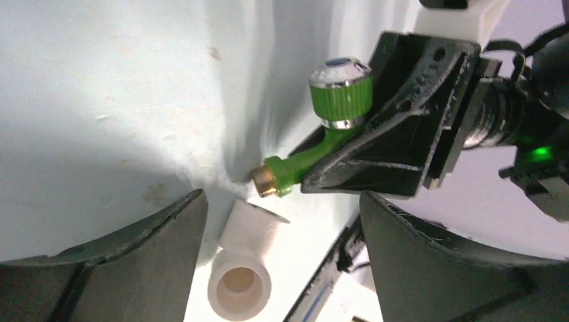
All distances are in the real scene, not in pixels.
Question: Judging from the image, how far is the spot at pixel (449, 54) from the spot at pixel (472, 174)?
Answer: About 26.7 inches

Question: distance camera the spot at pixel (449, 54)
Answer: About 6.2 inches

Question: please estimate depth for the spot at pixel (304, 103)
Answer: About 9.0 inches

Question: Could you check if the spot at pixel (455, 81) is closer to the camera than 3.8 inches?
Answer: No

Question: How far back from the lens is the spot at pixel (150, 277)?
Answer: About 3.3 inches

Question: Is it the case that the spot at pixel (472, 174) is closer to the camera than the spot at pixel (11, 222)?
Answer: No

